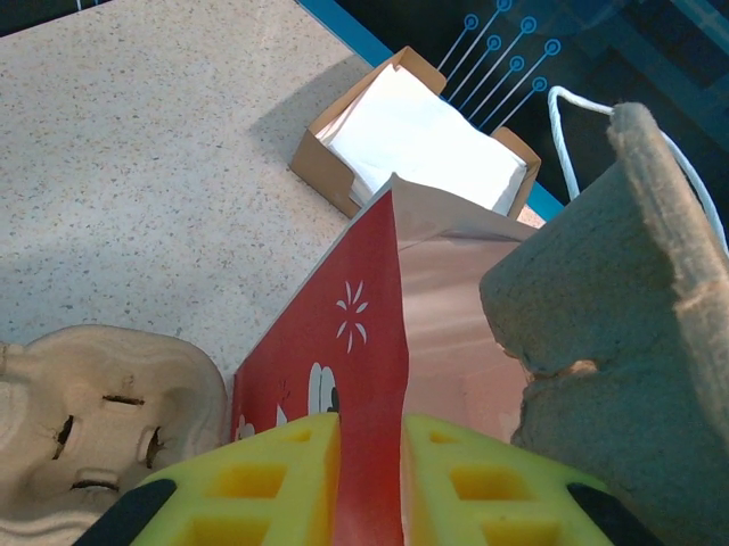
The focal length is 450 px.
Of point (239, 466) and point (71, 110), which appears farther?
point (71, 110)

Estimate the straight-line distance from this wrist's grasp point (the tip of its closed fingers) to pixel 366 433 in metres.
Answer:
0.012

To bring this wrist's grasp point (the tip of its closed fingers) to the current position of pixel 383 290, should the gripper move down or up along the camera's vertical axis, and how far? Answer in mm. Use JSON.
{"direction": "up", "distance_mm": 30}

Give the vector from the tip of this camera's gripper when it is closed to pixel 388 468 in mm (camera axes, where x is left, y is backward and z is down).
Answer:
(-4, -2, 8)

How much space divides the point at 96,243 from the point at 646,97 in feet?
1.822

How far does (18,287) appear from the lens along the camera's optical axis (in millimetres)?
300

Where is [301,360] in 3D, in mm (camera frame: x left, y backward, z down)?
(21, -149, 30)

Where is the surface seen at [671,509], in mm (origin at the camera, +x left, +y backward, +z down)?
(-40, -57, 31)

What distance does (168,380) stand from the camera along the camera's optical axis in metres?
0.247

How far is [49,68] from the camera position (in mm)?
376

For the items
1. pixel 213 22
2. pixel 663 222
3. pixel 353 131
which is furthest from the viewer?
pixel 213 22

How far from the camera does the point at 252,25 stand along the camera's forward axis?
1.638 ft

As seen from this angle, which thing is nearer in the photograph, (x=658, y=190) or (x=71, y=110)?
(x=658, y=190)

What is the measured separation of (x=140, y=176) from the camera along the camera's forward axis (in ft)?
1.212

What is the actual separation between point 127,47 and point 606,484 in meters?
0.504

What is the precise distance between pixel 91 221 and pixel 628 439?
375 mm

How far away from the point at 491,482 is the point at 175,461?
0.672ft

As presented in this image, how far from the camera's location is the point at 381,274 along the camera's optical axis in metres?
0.112

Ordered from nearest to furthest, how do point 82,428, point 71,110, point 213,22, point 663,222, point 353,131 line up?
point 663,222 < point 82,428 < point 71,110 < point 353,131 < point 213,22

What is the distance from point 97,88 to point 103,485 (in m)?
0.330

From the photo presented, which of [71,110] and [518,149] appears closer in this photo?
[71,110]

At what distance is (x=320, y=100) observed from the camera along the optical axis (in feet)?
1.617

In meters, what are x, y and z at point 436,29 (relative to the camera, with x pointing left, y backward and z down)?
(-0.090, -0.549, -0.304)

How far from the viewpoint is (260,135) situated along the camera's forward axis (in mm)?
438

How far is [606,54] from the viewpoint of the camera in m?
0.470

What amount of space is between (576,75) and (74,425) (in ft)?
1.856

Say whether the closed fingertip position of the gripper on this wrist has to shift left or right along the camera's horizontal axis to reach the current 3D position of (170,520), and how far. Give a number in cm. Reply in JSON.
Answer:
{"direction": "left", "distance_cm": 2.5}
